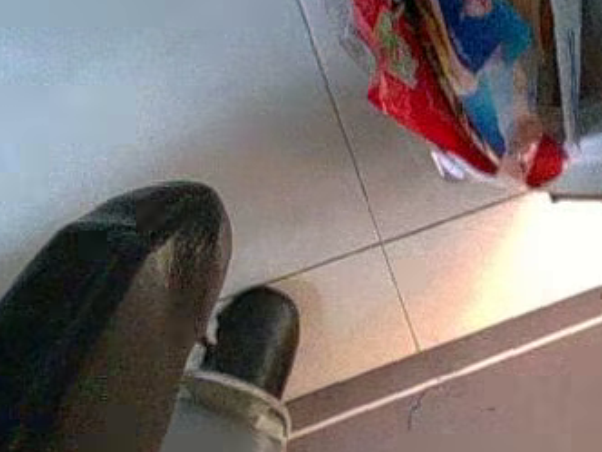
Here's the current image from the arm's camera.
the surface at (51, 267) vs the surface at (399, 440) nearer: the surface at (51, 267)
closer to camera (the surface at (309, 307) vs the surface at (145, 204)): the surface at (145, 204)
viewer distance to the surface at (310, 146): 62.7 cm
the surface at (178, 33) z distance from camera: 61.1 cm
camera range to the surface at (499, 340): 64.4 cm
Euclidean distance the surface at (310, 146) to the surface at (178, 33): 14.3 cm
